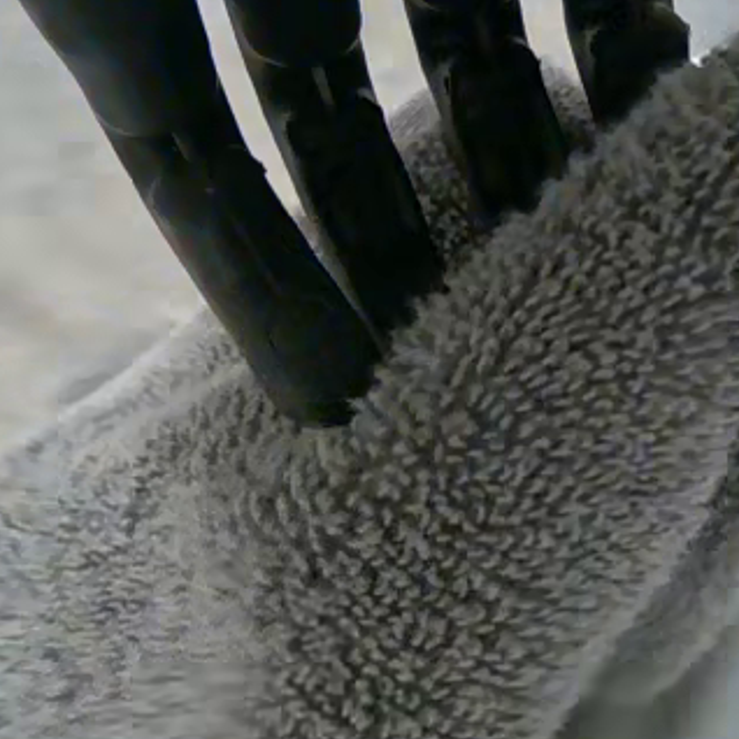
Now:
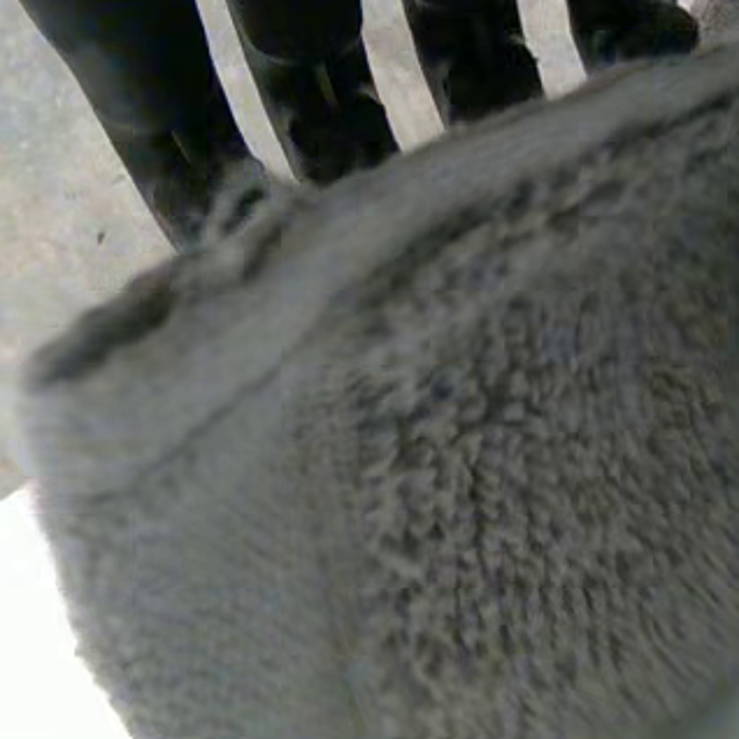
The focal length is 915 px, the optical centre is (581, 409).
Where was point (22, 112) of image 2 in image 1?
out of view
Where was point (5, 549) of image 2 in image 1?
out of view
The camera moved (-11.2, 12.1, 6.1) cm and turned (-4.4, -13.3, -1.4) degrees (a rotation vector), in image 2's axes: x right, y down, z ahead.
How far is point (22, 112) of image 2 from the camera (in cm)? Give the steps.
Same point in image 1: out of view, so can't triangulate
Estimated depth ≈ 54.2 cm
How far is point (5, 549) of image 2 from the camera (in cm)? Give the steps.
Same point in image 1: out of view, so can't triangulate
Estimated depth ≈ 44.9 cm
